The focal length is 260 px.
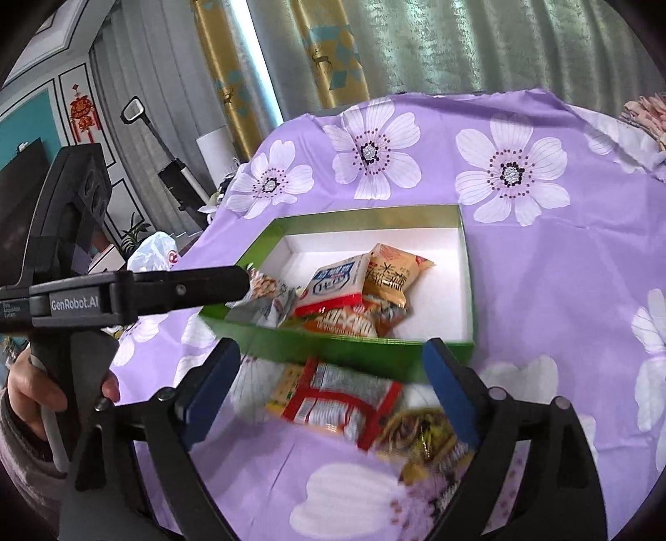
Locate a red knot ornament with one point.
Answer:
(84, 112)

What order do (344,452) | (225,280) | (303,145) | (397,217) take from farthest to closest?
(303,145), (397,217), (344,452), (225,280)

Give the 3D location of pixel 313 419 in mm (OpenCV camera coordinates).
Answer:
(-16, 112, 171)

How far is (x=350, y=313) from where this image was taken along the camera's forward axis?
0.219 meters

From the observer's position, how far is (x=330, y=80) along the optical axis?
2.489ft

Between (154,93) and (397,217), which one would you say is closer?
(397,217)

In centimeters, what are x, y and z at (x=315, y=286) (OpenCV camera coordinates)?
(-2.0, 1.5, 26.6)

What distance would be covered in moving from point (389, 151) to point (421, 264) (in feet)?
1.006

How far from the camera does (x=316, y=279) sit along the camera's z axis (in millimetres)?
279

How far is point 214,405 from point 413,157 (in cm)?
51.9

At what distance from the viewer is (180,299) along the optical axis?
0.095 m

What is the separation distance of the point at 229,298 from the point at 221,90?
1.299 metres

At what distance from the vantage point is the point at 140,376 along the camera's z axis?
279 millimetres

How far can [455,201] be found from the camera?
0.429m

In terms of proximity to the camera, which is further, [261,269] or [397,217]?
[261,269]

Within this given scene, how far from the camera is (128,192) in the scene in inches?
68.01

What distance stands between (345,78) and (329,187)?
55.6 cm

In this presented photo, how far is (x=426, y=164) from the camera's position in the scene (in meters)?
0.455
